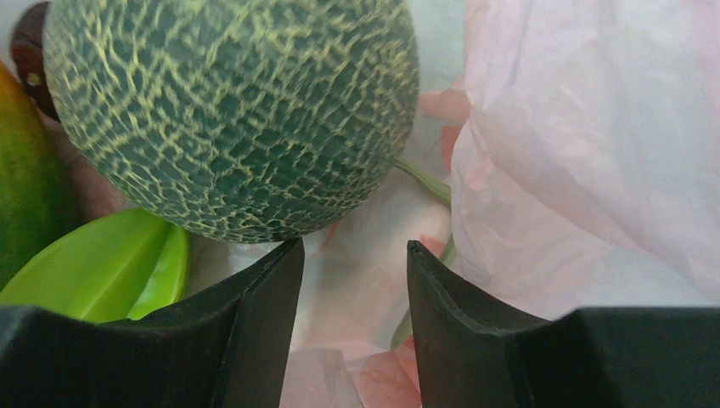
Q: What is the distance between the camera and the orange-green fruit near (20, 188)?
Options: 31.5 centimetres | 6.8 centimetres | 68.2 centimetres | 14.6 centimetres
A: 14.6 centimetres
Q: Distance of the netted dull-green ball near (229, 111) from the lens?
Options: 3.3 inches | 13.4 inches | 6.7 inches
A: 3.3 inches
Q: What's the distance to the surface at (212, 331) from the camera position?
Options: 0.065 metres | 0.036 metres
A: 0.065 metres
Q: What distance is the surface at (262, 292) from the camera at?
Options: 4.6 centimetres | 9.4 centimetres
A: 9.4 centimetres
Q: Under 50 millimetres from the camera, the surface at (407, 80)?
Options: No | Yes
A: No
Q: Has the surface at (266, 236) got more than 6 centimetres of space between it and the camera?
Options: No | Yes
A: Yes
